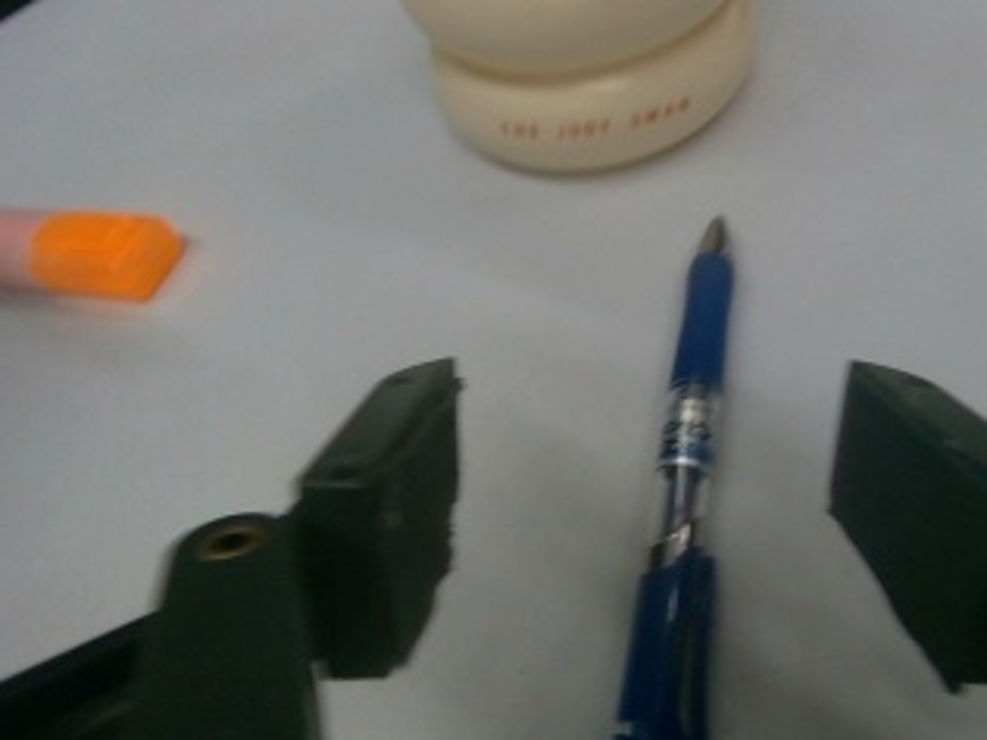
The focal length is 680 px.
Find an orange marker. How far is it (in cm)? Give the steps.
Position in the image: (67, 251)
Opposite edges: (45, 289), (52, 214)
Size in pixels = sqrt((52 - 45)^2 + (289 - 214)^2) = 75 px
Physical size: about 2.3 cm
Distance from the camera = focal length * physical size / size in pixels = 680 * 2.3 / 75 = 20.9 cm
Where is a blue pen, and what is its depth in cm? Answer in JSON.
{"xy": [660, 710], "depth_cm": 11.5}
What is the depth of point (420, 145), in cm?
23.0
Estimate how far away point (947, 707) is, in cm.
11.5
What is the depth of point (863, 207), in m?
0.18
